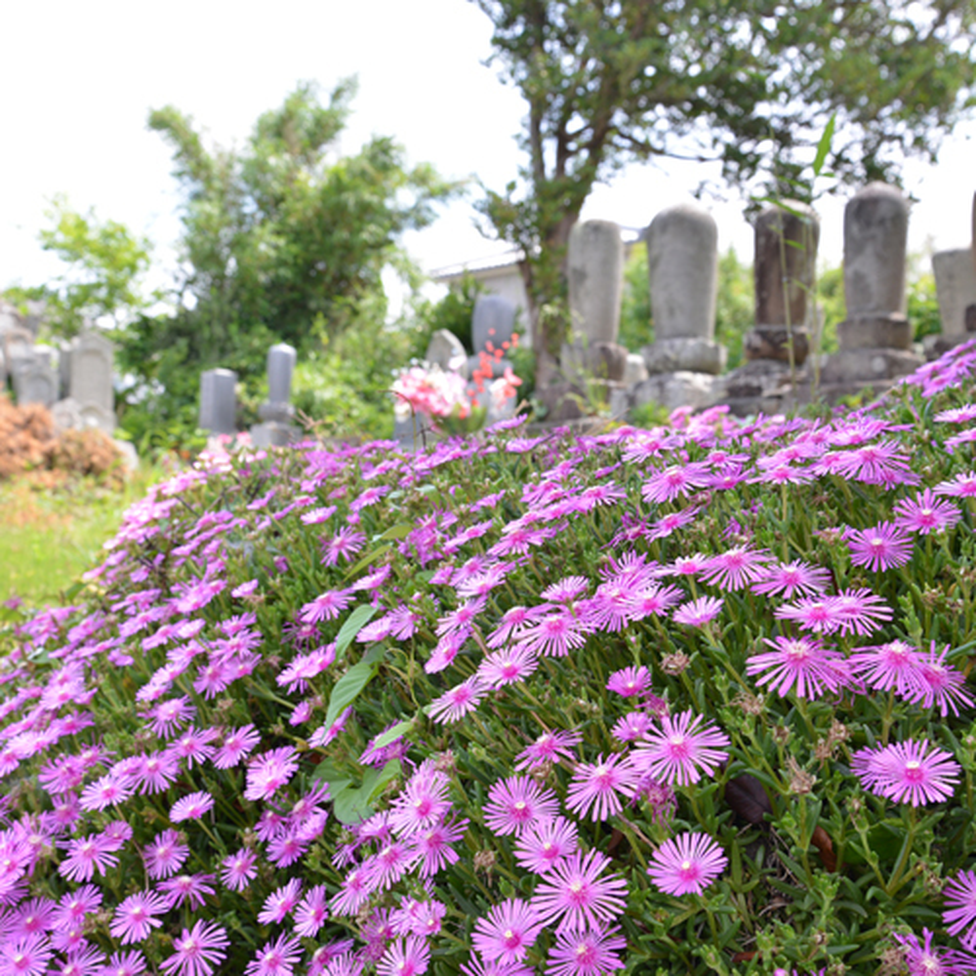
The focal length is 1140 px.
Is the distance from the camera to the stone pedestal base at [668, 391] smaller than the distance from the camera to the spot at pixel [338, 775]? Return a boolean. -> False
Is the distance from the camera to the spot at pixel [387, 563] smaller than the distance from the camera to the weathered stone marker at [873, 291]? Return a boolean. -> True
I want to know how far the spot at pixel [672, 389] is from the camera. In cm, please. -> Approximately 493.8cm.
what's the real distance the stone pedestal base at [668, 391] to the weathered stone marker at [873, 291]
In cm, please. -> Approximately 92.6cm.
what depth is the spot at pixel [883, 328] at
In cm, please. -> Approximately 452.8cm.
